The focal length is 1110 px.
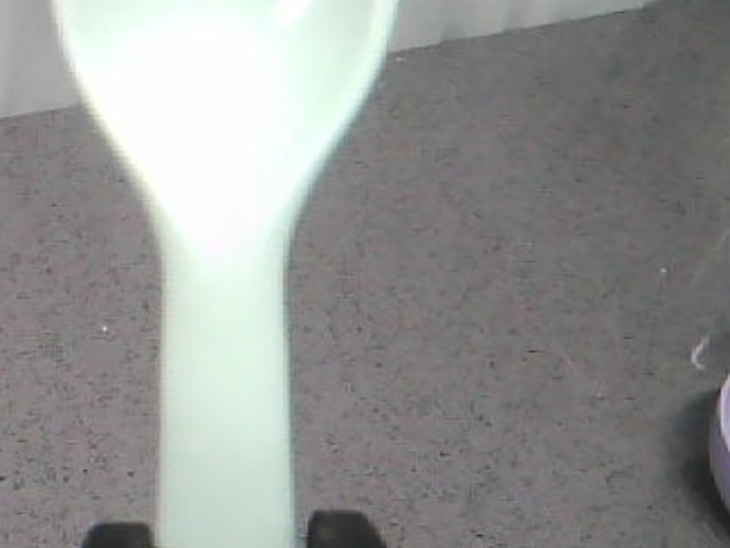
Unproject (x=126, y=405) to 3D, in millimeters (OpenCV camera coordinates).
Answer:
(-127, 71, 587)

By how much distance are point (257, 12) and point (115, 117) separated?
2.5 centimetres

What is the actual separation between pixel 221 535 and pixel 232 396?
1.7 centimetres

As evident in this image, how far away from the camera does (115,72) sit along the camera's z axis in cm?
13.9

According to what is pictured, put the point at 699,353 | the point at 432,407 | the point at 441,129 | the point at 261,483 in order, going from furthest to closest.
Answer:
the point at 441,129 > the point at 699,353 > the point at 432,407 > the point at 261,483

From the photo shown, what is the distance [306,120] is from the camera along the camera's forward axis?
5.52 inches

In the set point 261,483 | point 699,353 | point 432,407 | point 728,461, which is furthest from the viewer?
point 699,353

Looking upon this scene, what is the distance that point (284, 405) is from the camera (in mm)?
124

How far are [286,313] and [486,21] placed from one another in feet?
1.235

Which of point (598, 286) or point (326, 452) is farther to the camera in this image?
point (598, 286)

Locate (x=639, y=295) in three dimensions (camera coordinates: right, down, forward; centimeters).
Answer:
(17.1, 1.4, 73.6)

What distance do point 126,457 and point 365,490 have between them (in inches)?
4.93

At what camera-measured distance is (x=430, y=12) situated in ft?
2.914

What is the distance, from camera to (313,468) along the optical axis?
585mm

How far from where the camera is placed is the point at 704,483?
24.90 inches

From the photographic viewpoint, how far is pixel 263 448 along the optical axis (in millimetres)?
119

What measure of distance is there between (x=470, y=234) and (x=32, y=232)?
28.2 cm

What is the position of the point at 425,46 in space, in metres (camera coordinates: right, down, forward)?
(0.046, -0.179, 0.901)

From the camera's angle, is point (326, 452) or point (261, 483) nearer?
point (261, 483)

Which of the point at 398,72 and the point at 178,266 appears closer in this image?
the point at 178,266

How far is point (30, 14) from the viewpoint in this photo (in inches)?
27.18

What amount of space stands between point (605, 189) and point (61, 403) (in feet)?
1.378

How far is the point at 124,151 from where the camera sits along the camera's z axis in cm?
13.4
